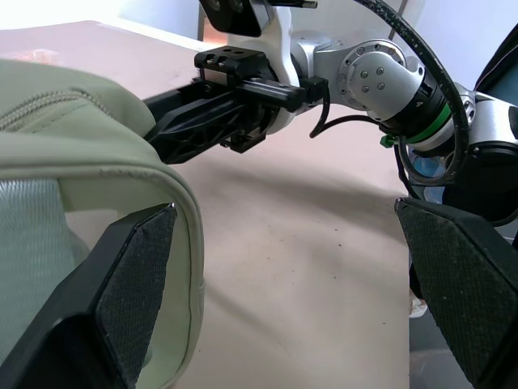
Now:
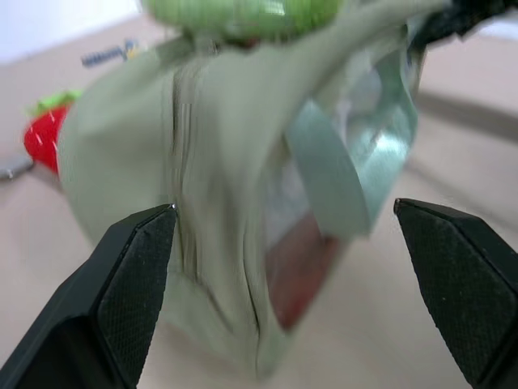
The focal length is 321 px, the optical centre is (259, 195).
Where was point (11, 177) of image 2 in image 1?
out of view
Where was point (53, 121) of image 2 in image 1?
out of view
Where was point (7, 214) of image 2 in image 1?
out of view
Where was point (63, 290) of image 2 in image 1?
on the gripper
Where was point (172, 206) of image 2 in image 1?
on the gripper
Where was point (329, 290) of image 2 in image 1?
hidden
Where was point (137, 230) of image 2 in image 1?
on the gripper
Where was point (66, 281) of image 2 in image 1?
on the gripper
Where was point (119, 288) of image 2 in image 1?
on the gripper
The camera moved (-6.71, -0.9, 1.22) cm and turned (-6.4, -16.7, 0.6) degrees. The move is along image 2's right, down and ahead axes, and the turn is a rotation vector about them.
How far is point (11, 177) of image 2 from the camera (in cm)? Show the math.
Match in image 1: out of view, so can't triangulate
Depth ≈ 29.7 cm
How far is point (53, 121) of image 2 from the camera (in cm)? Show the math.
Match in image 1: out of view, so can't triangulate
Depth ≈ 27.1 cm
